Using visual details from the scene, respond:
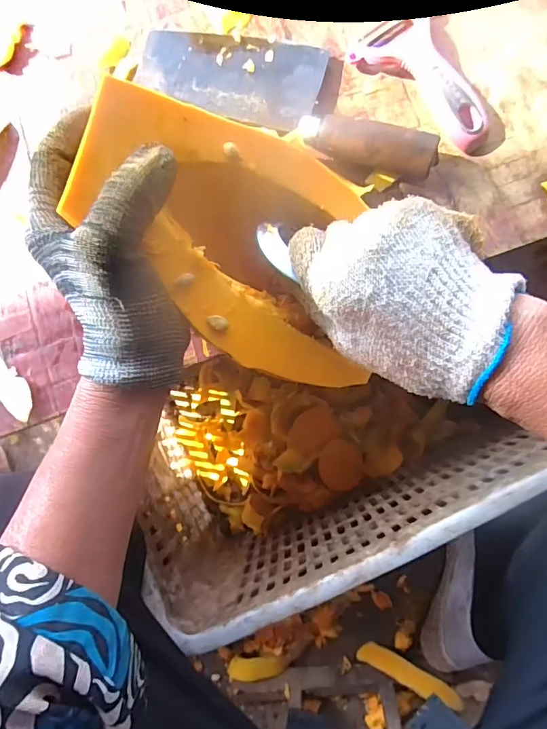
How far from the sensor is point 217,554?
60.3cm

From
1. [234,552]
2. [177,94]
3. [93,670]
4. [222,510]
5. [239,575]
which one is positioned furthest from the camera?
[222,510]

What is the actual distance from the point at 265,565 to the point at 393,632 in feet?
0.888

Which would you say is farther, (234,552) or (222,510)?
(222,510)

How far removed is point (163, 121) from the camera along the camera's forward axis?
0.233 meters

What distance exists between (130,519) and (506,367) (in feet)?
0.676

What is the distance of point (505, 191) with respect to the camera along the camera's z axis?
1.183ft

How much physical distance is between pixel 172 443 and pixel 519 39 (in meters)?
0.578

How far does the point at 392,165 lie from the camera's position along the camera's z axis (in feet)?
1.119

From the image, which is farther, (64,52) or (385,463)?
(385,463)

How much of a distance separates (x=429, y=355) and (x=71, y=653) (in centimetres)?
21.2

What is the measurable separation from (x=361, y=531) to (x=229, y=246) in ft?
1.108

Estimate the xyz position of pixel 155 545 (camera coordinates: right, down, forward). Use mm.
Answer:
(-110, 169, 439)

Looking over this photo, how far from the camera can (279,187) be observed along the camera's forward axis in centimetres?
26.7

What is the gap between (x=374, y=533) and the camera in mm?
457

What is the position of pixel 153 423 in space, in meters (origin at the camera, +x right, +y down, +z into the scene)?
(-0.064, 0.032, 0.252)

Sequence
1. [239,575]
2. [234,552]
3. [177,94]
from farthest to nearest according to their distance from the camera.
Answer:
1. [234,552]
2. [239,575]
3. [177,94]

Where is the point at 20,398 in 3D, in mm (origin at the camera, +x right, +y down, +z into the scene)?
(-195, 26, 361)

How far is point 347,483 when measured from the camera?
2.055 feet

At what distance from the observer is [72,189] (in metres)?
0.217

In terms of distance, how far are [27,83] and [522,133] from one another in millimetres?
406

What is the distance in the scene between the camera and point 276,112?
36.5cm
